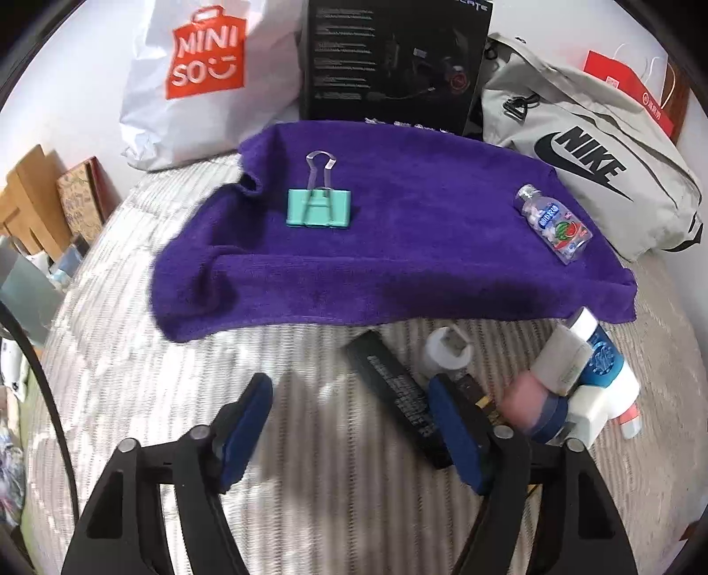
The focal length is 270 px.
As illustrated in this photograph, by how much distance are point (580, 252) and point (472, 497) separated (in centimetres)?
22.8

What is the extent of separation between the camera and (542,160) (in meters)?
0.239

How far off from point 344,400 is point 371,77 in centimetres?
33.1

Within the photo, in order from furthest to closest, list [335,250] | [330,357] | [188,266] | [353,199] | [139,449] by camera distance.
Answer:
[353,199], [335,250], [330,357], [188,266], [139,449]

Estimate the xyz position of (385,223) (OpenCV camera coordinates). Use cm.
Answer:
(2.6, -6.0, 19.0)

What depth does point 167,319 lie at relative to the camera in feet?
0.389

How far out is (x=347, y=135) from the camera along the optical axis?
0.780ft

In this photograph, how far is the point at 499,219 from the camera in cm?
20.8

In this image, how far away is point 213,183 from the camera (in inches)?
9.03

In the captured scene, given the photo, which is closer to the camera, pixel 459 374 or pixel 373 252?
pixel 459 374

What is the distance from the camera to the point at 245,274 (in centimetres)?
12.4

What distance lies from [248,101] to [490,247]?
273 millimetres

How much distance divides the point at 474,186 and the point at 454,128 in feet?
0.411

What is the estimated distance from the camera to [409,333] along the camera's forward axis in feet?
0.485

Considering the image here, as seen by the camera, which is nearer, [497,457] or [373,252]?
[497,457]

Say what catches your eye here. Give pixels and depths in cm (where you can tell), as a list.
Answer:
- purple towel (398, 247): 17.7 cm
- teal binder clip (319, 208): 17.9 cm
- black headset box (388, 56)
- white MINISO bag (199, 78)
- small clear candy bottle (553, 223)
- black bar (398, 393): 11.9 cm

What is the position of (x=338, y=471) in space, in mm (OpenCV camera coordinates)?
(-5, 75, 107)

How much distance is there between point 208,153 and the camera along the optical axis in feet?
0.824
